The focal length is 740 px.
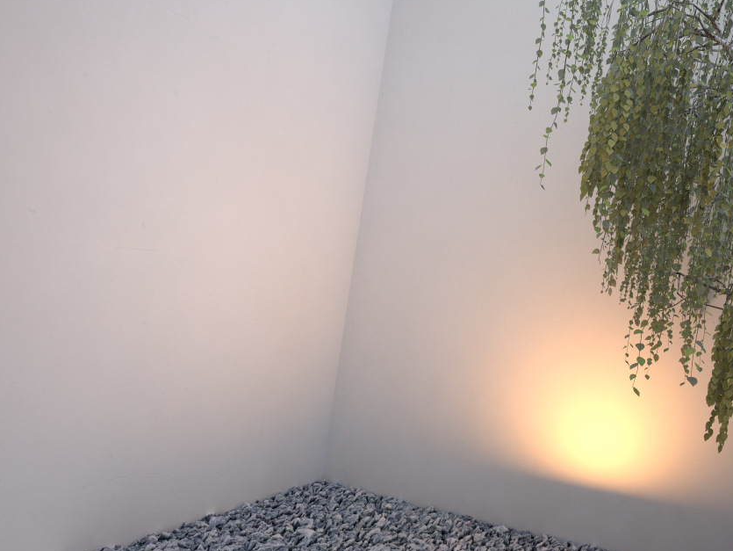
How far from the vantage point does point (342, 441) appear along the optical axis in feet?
13.8

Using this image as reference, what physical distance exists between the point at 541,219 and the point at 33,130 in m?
2.05

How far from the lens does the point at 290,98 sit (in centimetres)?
369

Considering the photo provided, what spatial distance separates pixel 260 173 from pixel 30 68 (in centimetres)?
102

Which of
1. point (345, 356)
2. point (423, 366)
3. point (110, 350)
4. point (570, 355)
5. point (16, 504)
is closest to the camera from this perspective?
point (16, 504)

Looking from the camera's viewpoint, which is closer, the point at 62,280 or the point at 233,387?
the point at 62,280

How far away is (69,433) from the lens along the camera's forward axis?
9.90ft

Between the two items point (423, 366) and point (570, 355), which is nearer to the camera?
point (570, 355)

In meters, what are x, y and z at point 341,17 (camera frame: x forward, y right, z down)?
(3.90, -0.12, -1.25)

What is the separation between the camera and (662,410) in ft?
10.7

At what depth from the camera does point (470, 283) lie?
3.86 meters

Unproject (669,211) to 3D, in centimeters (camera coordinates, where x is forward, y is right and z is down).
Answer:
(200, 84, -19)

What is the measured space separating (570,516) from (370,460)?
3.82 feet

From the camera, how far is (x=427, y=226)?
402 cm

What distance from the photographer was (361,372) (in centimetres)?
418

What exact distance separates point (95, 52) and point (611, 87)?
5.95 feet

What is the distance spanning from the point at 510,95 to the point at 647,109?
6.30 feet

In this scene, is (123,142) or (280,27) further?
(280,27)

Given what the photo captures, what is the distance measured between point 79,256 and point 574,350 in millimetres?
2052

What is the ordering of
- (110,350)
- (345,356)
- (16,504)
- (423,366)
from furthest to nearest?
1. (345,356)
2. (423,366)
3. (110,350)
4. (16,504)

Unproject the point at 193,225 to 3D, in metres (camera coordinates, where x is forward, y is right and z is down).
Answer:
(3.34, -0.66, -0.19)

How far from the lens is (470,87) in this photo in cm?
393

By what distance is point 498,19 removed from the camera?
3.87 metres
